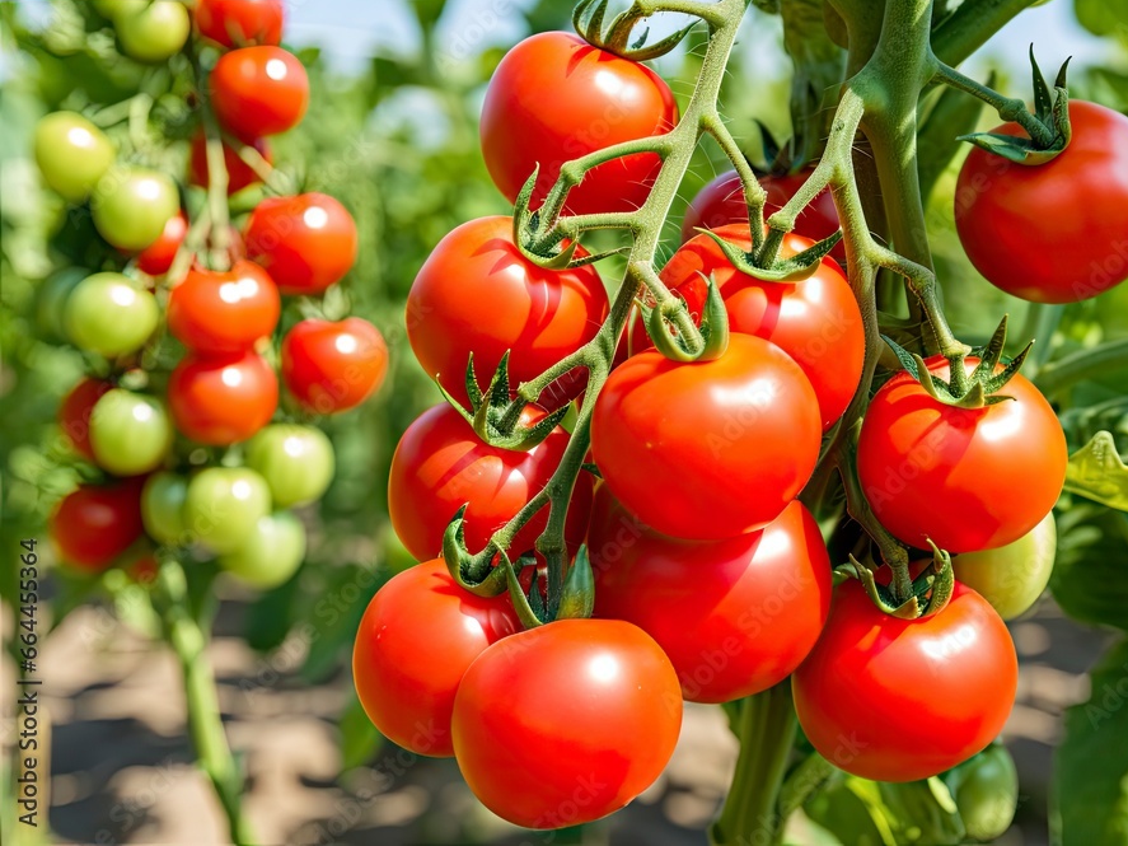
1. depth from camera for the green tomato at [1011, 570]
I need it in centimeters.
56.5
2. In this photo, does the red tomato at [715, 597] lie less than 80 cm from the point the shot was taken from?
Yes.
3. The surface at [969, 495] — depth? I need it in centimeters.
46.9
4. How much is the distance from the surface at [477, 526] to the green tomato at [1011, 570]? I need it in centimeters.
19.0
